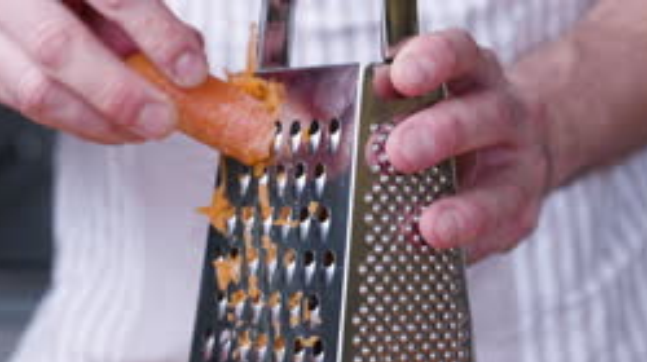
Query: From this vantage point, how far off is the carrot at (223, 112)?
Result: 45.8 inches
